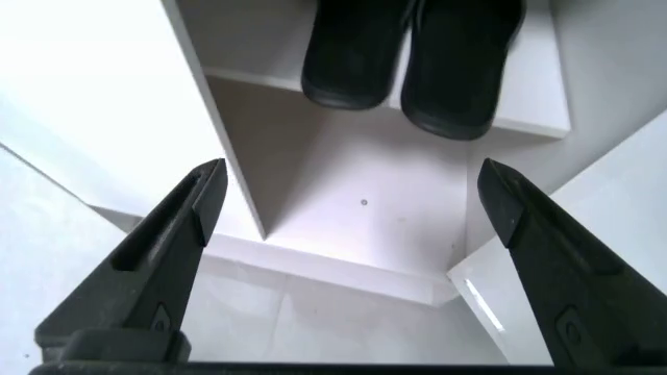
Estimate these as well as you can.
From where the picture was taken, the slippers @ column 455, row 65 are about 0.248 meters away.
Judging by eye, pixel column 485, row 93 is 0.243 meters from the camera.
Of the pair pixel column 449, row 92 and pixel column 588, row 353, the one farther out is pixel column 449, row 92.
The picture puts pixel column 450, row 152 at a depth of 0.474 meters.
